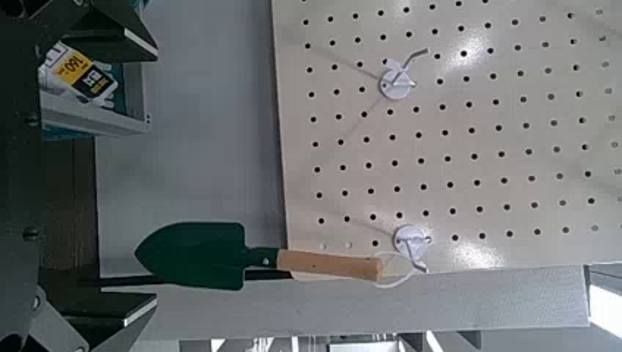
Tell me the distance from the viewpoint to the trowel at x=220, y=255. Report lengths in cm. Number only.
27.0
